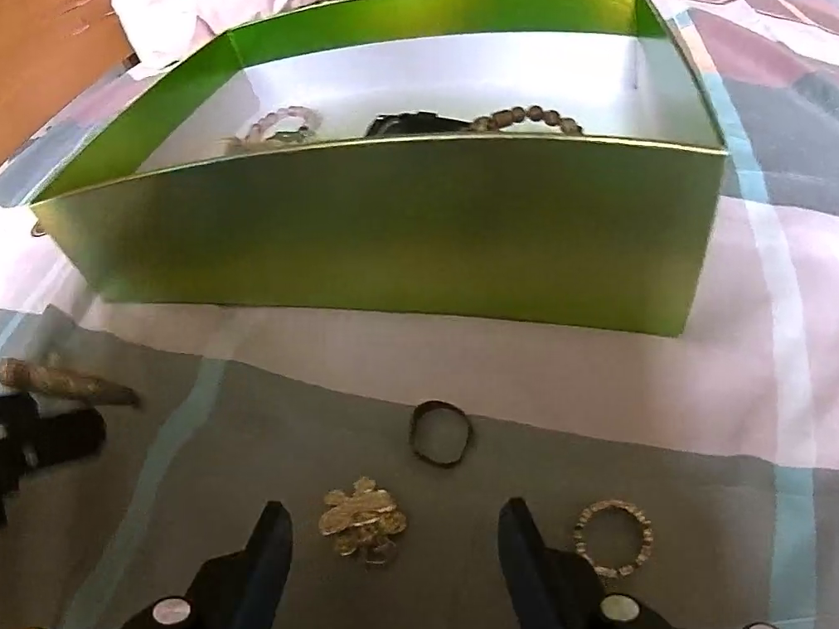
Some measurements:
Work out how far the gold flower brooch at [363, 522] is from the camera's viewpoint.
133 mm
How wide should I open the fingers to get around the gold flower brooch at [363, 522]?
26 mm
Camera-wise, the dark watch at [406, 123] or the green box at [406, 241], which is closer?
the green box
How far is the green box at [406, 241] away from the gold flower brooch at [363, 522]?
84 mm
